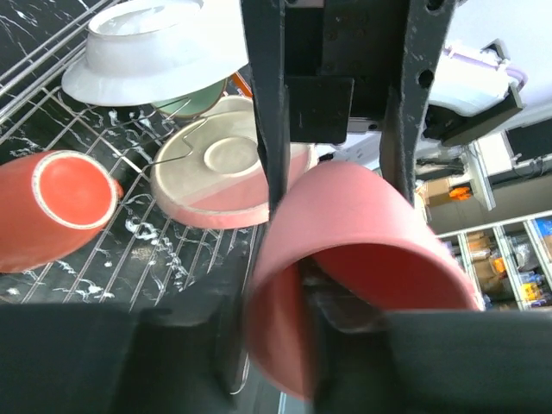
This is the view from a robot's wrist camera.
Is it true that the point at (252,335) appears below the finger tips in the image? yes
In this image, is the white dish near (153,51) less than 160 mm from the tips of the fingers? no
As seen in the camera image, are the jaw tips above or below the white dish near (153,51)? below
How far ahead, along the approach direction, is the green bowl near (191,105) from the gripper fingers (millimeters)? 319
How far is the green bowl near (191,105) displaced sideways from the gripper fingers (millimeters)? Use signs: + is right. -117
